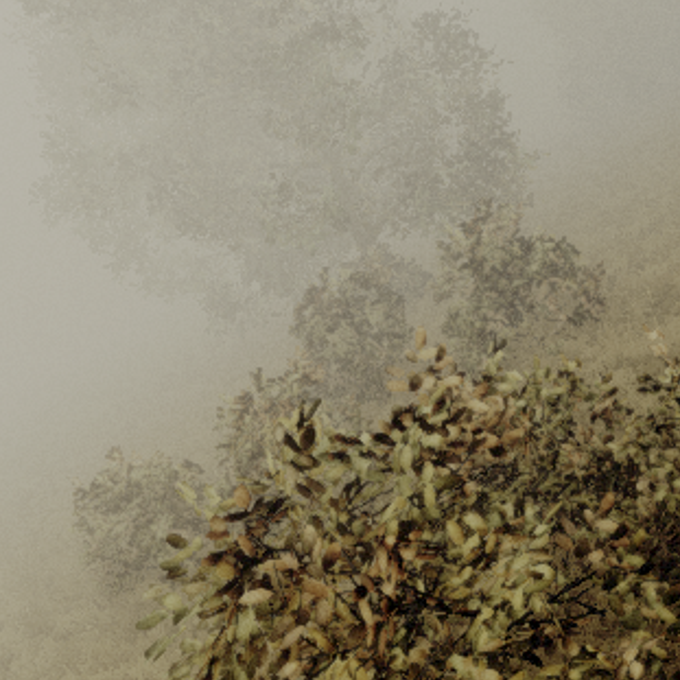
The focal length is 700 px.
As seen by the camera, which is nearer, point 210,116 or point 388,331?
point 388,331

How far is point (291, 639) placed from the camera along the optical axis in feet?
11.0

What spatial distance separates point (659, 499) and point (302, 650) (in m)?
2.78

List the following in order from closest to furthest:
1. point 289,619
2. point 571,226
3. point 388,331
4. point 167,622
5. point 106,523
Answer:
point 289,619 < point 167,622 < point 106,523 < point 388,331 < point 571,226

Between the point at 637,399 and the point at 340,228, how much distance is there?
12458 millimetres

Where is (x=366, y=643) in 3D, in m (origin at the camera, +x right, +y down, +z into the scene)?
(0.17, 1.59, 3.87)

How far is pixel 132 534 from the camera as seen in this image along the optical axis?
476 inches

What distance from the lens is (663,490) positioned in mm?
5065

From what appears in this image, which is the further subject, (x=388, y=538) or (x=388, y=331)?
(x=388, y=331)

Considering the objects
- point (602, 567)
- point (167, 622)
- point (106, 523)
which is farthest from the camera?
point (106, 523)

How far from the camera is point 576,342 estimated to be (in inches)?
483

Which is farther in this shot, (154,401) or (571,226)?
(154,401)

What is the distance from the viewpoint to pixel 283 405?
11.1 meters

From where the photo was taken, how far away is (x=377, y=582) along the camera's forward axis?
4.38 metres

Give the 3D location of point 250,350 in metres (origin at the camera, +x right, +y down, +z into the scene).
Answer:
(-3.17, 0.27, 26.79)

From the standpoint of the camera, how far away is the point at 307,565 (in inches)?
157

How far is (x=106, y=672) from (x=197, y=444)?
8.58 meters

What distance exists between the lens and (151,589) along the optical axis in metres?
4.19
